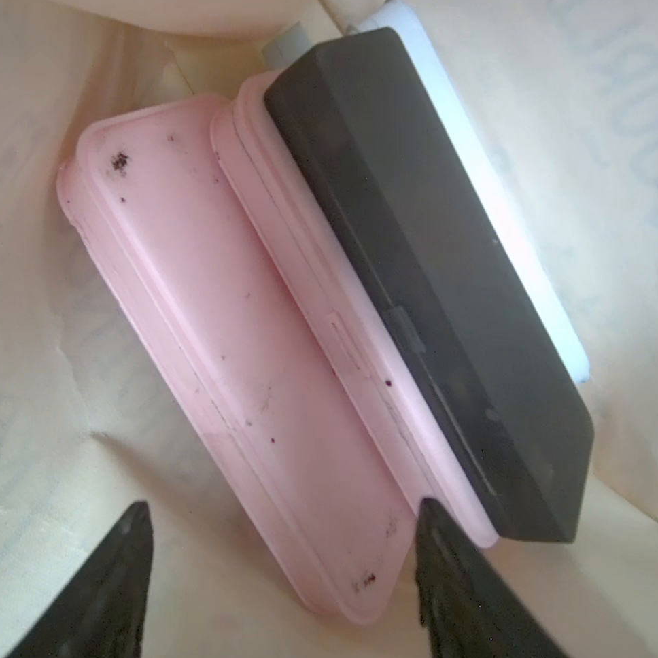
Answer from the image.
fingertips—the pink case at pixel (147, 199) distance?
Roughly 10.9 cm.
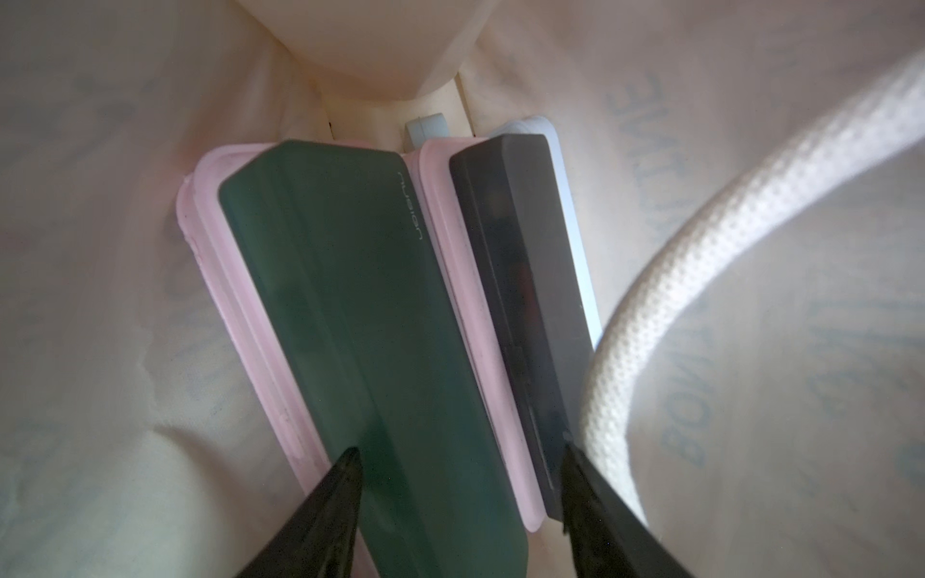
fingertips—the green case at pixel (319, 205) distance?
Roughly 8.4 cm.
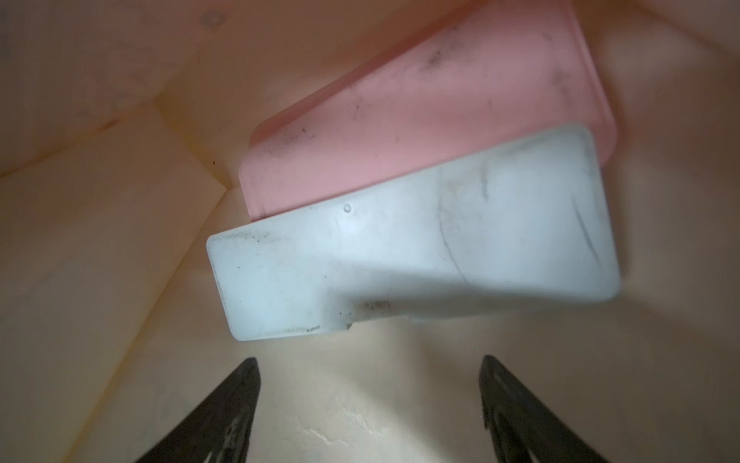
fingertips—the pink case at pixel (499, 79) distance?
Roughly 13.9 cm.
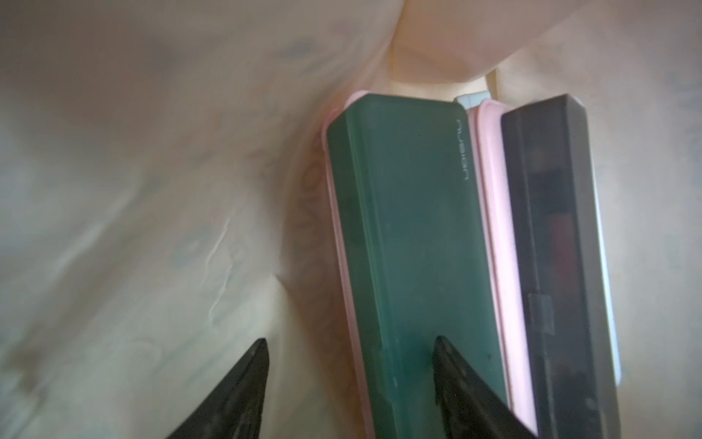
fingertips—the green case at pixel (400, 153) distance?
Roughly 7.9 cm.
